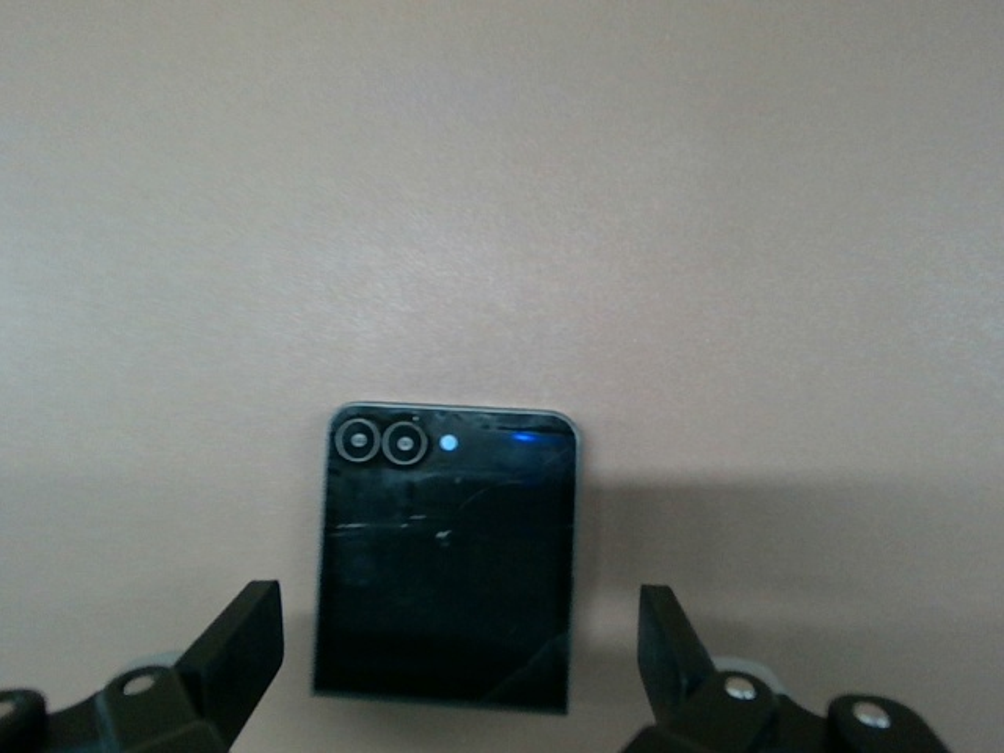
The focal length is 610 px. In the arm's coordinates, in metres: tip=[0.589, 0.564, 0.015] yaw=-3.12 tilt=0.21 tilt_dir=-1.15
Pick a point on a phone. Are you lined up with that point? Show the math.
Phone: pixel (444, 592)
Going straight down, the gripper lands at: (469, 593)
Gap right in the picture ≈ -0.007 m
Gap up in the picture ≈ 0.000 m
Picture right, in the arm's axes = (cos(yaw), sin(yaw)) = (cos(-3.12), sin(-3.12)) = (-1.000, -0.022)
Picture up, in the arm's axes = (-sin(yaw), cos(yaw)) = (0.022, -1.000)
Move = gap right × picture right + gap up × picture up = -0.007 × (-1.000, -0.022) + 0.000 × (0.022, -1.000) = (0.007, 0.000) m
Goal = tip + move = (0.589, 0.564) + (0.007, 0.000) = (0.596, 0.564) m
Distance to move = √(0.007² + 0.000²) = 0.007 m
Lined up (within 0.02 m)? 0.007 < 0.02, so yes
